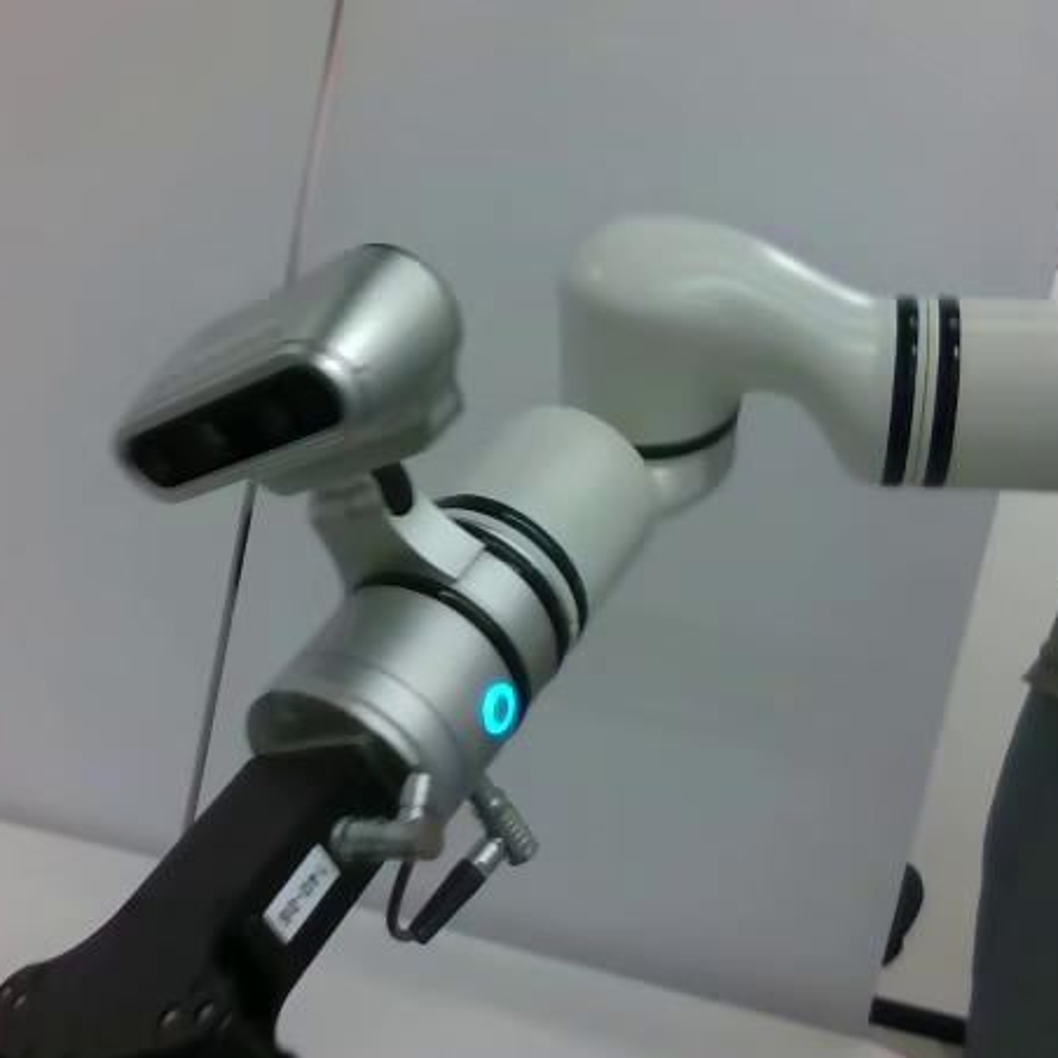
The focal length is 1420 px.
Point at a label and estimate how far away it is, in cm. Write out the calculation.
Pixel: (317, 871)
Endpoints: (273, 931), (329, 856)
Apparent size = sqrt((329 - 273)^2 + (931 - 856)^2) = 94 px
Physical size ≈ 2.5 cm
Depth = focal length * physical size / apparent size = 1420 * 2.5 / 94 = 37.8 cm
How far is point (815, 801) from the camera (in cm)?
76.6
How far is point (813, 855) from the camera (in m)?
0.77
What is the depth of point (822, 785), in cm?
76.4
